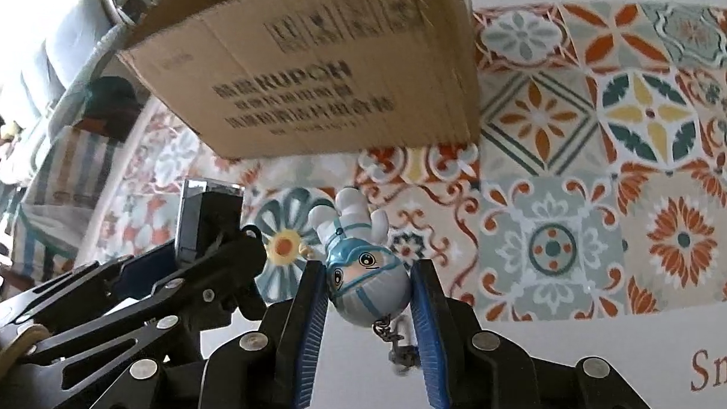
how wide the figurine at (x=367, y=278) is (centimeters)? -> My estimate is 2.1 cm.
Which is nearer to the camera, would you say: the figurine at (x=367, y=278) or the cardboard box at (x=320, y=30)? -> The closer one is the figurine.
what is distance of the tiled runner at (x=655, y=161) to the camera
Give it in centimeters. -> About 19.7 cm from the camera.
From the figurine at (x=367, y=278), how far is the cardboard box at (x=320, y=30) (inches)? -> 5.2 in
